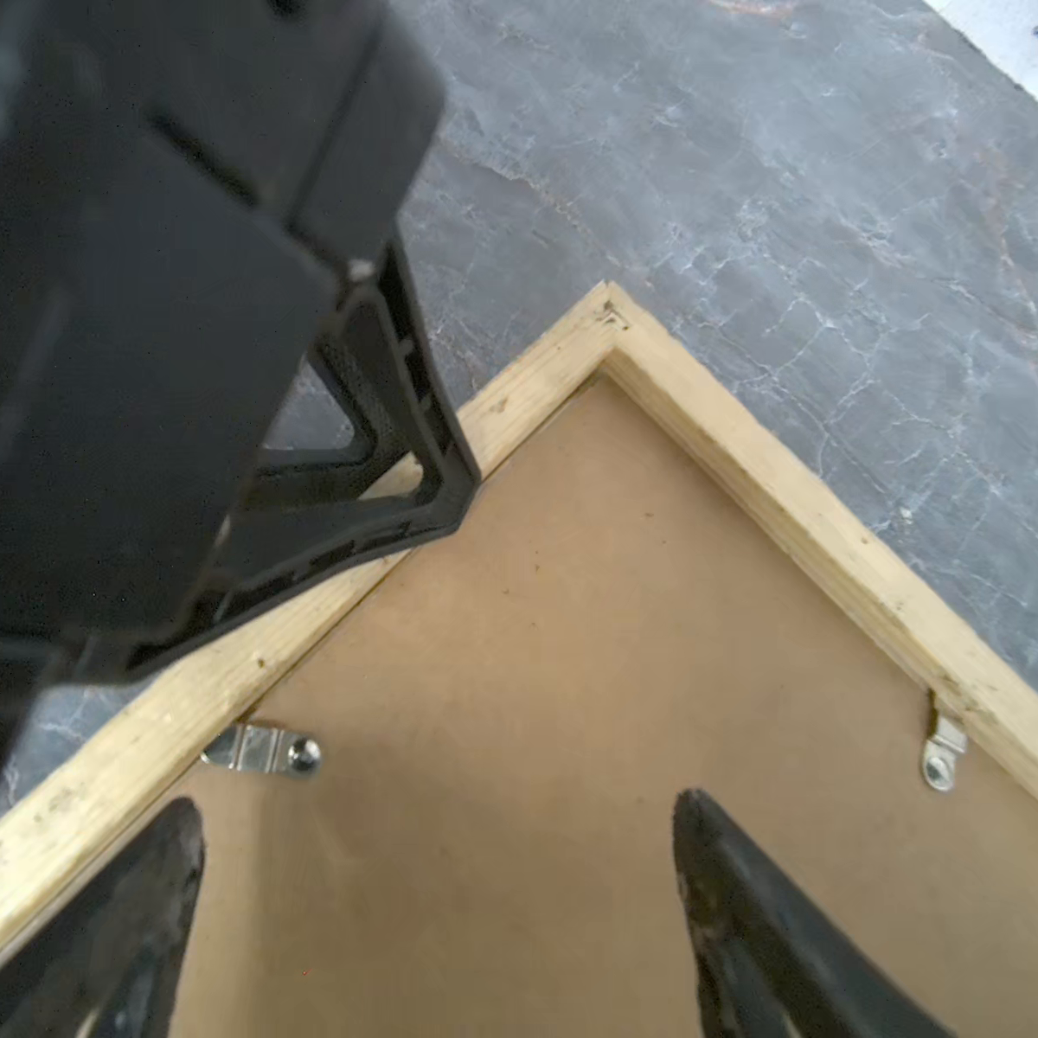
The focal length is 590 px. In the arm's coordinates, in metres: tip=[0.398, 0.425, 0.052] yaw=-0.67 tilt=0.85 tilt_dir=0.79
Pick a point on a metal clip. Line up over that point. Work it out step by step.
Metal clip: at (254, 747)
Going straight down, the gripper lands at: (411, 811)
Offset right in the image ≈ -0.034 m
Offset up in the image ≈ 0.012 m
Image right, in the arm's axes = (cos(yaw), sin(yaw)) = (cos(-0.67), sin(-0.67)) = (0.784, -0.621)
Image up, in the arm's axes = (-sin(yaw), cos(yaw)) = (0.621, 0.784)
Move = offset right · image right + offset up · image up = -0.034 · (0.784, -0.621) + 0.012 · (0.621, 0.784) = (-0.019, 0.031) m
New position = tip + move = (0.398, 0.425) + (-0.019, 0.031) = (0.379, 0.456) m
Distance to move = √((-0.019)² + 0.031²) = 0.036 m
Lined up before moving (within 0.02 m)? 0.036 ≥ 0.02, so no
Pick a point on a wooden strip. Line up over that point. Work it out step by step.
Wooden strip: at (791, 502)
Going straight down, the gripper lands at: (411, 811)
Offset right in the image ≈ 0.090 m
Offset up in the image ≈ 0.064 m
Image right, in the arm's axes = (cos(yaw), sin(yaw)) = (cos(-0.67), sin(-0.67)) = (0.784, -0.621)
Image up, in the arm's axes = (-sin(yaw), cos(yaw)) = (0.621, 0.784)
Move = offset right · image right + offset up · image up = 0.090 · (0.784, -0.621) + 0.064 · (0.621, 0.784) = (0.110, -0.006) m
New position = tip + move = (0.398, 0.425) + (0.110, -0.006) = (0.508, 0.419) m
Distance to move = √(0.110² + (-0.006)²) = 0.110 m
Lined up before moving (within 0.02 m)? 0.110 ≥ 0.02, so no
